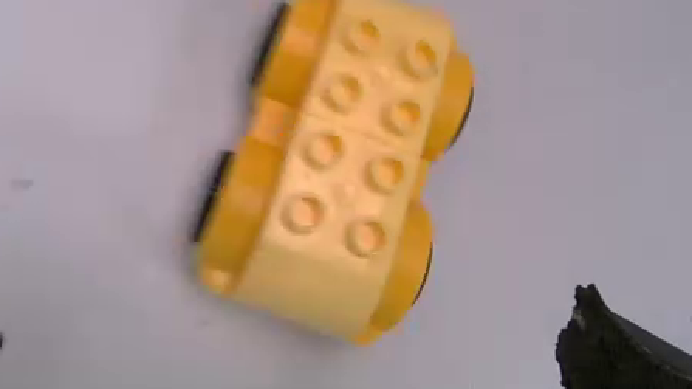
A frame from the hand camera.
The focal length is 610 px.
The depth of the curved orange-yellow plastic block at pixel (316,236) is 5 inches.
